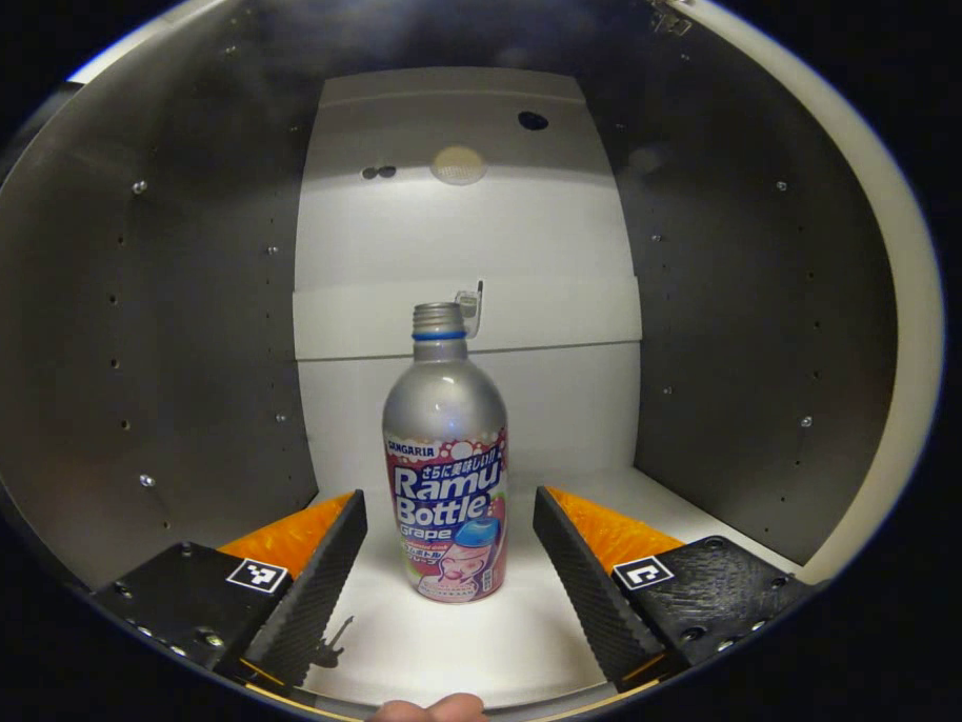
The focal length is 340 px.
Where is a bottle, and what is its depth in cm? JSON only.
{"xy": [446, 459], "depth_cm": 13.0}
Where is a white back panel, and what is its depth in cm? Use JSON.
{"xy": [465, 239], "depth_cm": 28.8}
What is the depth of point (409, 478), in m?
0.133
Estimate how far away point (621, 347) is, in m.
0.296
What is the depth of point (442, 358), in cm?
14.8
